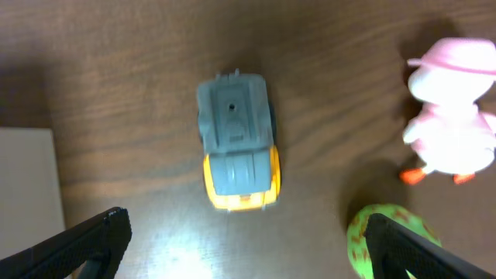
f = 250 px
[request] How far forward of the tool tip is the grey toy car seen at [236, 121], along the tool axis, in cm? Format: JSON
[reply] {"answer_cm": 8.0}
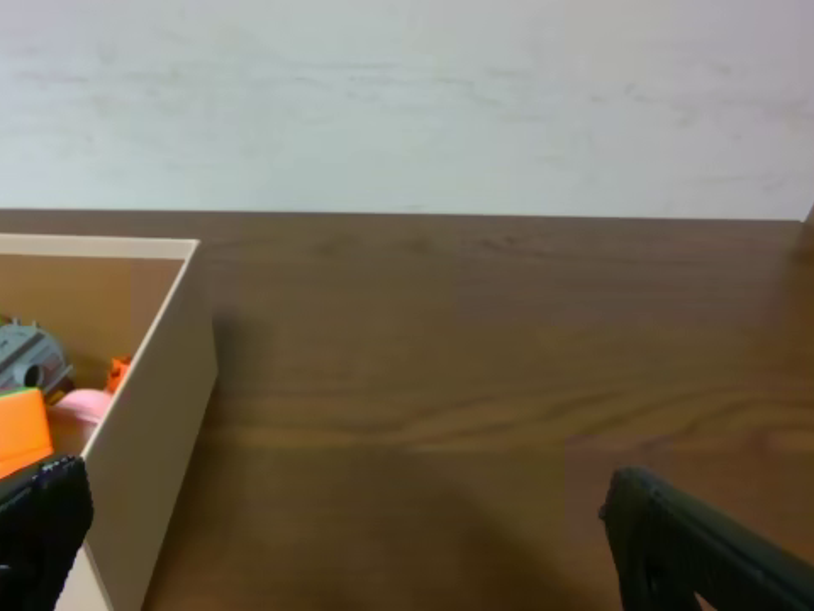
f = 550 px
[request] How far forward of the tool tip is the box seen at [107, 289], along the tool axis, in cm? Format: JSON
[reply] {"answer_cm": 24.4}
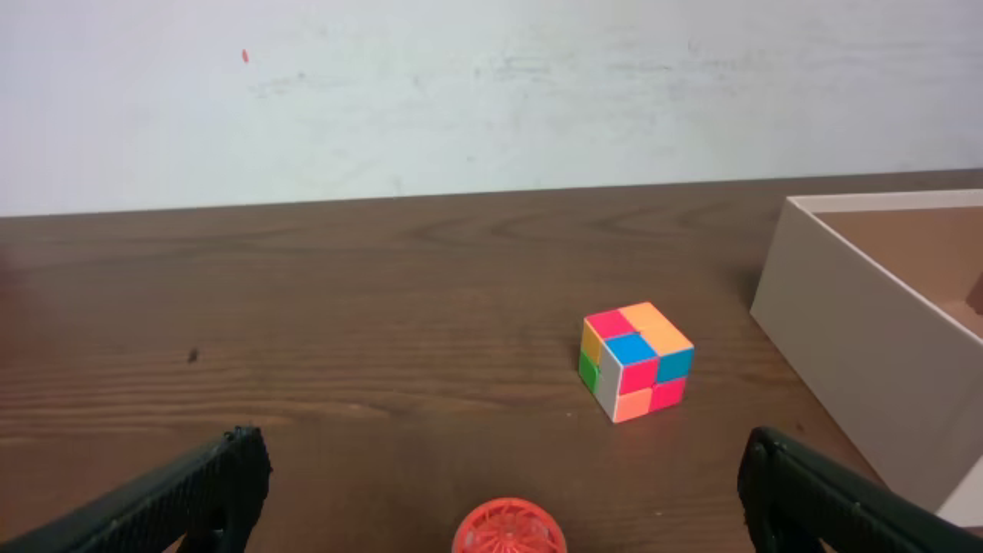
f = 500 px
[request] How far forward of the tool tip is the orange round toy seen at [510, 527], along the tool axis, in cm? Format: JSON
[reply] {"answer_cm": 8.4}
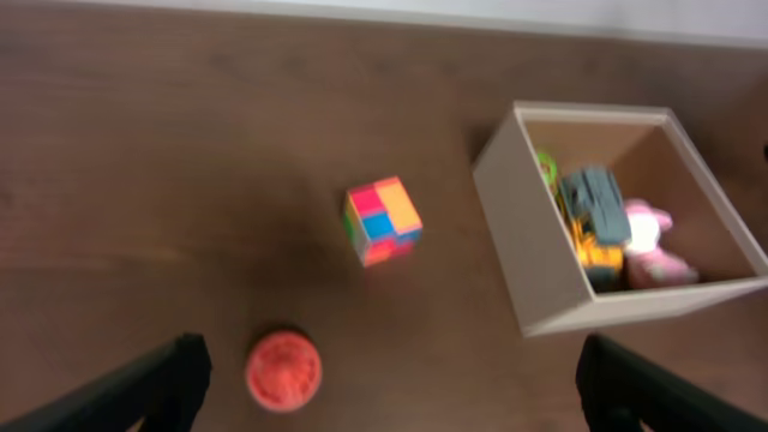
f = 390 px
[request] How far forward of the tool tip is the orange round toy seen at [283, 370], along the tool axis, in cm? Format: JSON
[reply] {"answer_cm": 12.9}
